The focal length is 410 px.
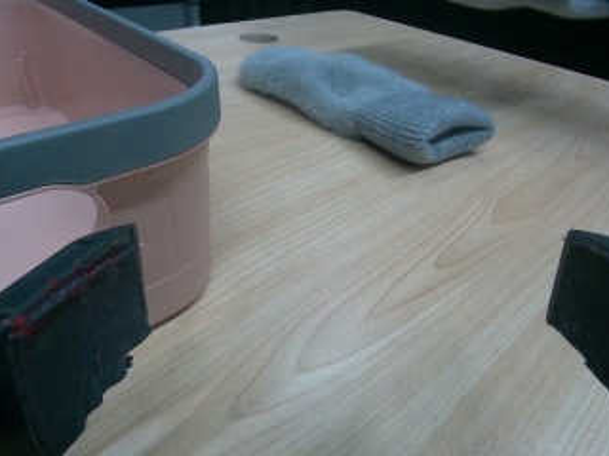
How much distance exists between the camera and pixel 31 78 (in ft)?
0.98

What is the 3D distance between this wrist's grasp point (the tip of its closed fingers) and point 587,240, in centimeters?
5.6

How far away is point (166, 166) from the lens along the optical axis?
0.12 m

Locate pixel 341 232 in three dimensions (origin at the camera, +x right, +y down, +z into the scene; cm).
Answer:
(2.0, 0.3, 22.0)

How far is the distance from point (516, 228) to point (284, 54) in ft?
0.78

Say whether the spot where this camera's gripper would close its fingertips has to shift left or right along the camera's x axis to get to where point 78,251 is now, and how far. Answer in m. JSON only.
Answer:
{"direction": "left", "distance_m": 0.050}

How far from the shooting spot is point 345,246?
0.21 m

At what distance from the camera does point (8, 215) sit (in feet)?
0.69

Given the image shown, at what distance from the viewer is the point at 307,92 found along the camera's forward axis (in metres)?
0.32

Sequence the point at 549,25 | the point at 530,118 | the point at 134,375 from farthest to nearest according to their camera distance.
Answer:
the point at 549,25 → the point at 530,118 → the point at 134,375

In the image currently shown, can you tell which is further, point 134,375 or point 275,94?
point 275,94

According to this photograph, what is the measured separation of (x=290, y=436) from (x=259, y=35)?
20.41 inches

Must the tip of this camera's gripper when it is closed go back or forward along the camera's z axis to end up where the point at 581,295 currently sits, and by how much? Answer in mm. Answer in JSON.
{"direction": "back", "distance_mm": 34}

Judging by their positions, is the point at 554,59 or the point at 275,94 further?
the point at 554,59

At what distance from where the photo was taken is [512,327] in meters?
0.17

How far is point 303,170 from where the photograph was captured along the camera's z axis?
269 millimetres

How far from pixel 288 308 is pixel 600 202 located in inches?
8.60

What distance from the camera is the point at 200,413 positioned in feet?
0.45

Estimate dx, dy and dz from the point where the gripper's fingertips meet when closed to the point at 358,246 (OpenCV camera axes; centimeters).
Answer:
(1.7, 0.2, 9.8)

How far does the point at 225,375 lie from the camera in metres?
0.15

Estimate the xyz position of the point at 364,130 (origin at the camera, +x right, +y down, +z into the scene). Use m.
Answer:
(0.043, -0.069, 0.292)

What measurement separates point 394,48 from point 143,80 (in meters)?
0.43

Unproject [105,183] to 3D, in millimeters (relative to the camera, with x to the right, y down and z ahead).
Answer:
(-54, -12, 112)

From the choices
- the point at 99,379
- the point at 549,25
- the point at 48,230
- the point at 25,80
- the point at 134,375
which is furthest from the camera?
the point at 549,25

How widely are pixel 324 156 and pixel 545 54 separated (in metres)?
0.44

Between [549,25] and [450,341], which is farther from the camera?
[549,25]

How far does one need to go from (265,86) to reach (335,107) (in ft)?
0.26
